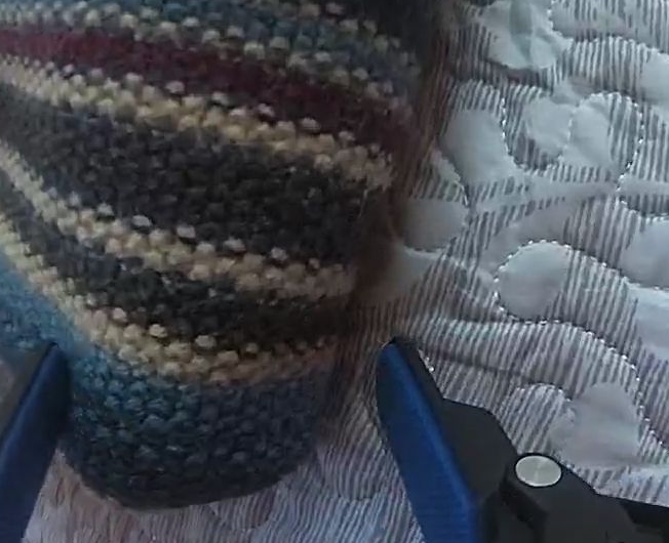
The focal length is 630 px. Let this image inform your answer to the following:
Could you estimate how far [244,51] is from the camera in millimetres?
112

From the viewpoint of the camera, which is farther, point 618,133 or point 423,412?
point 618,133

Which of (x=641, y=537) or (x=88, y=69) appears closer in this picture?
(x=641, y=537)

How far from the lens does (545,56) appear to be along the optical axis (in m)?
0.139

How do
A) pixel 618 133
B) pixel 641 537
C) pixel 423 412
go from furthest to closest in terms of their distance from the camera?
pixel 618 133 → pixel 423 412 → pixel 641 537

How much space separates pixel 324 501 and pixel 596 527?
0.095 metres

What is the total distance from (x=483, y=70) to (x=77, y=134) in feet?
0.316

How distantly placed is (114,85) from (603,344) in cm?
11.4

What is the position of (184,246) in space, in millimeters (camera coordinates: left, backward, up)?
(28, -116, 5)

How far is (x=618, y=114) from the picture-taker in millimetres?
130

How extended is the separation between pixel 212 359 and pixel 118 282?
23 millimetres

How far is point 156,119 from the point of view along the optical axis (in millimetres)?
112

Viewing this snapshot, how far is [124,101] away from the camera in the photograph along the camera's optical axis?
0.112m

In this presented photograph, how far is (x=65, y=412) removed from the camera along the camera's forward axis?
11.5 cm

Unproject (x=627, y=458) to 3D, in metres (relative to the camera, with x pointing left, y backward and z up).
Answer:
(-0.064, -0.122, -0.041)

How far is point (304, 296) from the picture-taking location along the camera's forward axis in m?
0.127

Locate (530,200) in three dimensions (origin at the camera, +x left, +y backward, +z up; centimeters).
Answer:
(-4.5, -13.8, 1.5)

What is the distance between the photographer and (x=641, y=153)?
0.127m

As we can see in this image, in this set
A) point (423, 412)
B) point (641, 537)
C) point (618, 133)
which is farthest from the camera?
point (618, 133)

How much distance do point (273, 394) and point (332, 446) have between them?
38 millimetres

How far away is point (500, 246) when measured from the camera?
0.140 meters

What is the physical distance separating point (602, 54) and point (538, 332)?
2.56 inches
